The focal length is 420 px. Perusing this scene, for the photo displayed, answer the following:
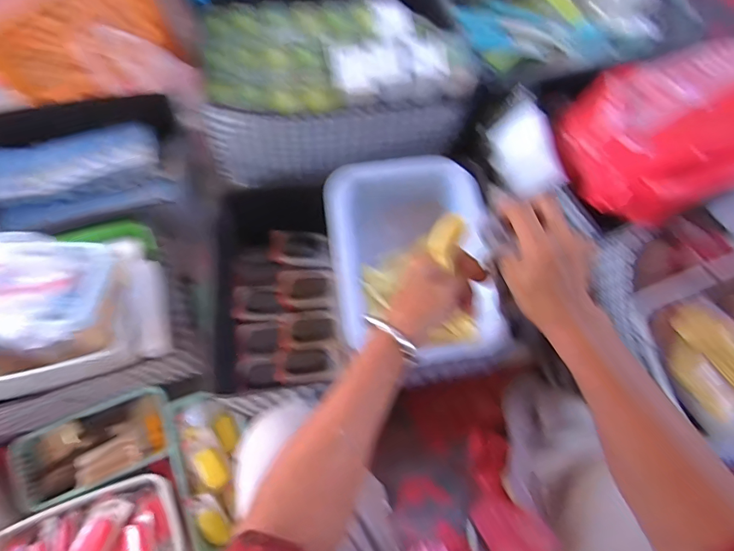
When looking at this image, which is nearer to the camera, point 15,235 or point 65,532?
point 15,235

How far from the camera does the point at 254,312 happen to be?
66.4cm

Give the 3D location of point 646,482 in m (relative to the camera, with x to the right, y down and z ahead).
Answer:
(0.222, 0.165, 0.339)

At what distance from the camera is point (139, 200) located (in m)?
0.798

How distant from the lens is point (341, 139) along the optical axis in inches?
27.58

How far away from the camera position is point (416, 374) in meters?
0.577

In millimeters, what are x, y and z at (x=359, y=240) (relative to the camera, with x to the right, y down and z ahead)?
(-11, -53, 636)

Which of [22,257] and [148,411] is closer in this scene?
[22,257]

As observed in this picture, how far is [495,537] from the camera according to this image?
0.756m

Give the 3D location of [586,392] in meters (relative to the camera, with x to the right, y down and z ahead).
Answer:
(0.190, 0.102, 0.369)

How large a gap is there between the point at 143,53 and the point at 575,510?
3.773ft

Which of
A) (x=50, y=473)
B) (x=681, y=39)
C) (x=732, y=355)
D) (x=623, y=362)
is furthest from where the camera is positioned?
(x=681, y=39)

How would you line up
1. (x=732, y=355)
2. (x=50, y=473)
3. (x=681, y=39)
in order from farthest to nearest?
(x=681, y=39), (x=50, y=473), (x=732, y=355)

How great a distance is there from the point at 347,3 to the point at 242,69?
22.6cm

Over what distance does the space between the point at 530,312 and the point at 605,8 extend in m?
0.891

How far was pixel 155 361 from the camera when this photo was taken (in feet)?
2.205

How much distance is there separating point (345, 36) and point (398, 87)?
162mm

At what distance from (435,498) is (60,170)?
0.983m

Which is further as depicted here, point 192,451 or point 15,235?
point 192,451

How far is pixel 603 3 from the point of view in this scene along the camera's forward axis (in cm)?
91.6

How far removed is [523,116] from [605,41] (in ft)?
1.346

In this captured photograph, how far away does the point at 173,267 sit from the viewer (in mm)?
744

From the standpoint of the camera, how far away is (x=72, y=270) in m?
0.573
